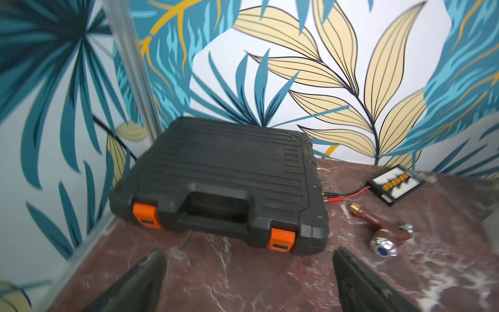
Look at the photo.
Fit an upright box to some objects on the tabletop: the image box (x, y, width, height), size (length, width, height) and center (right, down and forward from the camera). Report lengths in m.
brown pipe fitting: [349, 204, 64, 53], [0.112, 0.082, 0.039], [0.246, 0.137, 0.327] m
black plastic tool case: [110, 117, 219, 138], [0.343, 0.253, 0.079], [-0.040, 0.040, 0.377] m

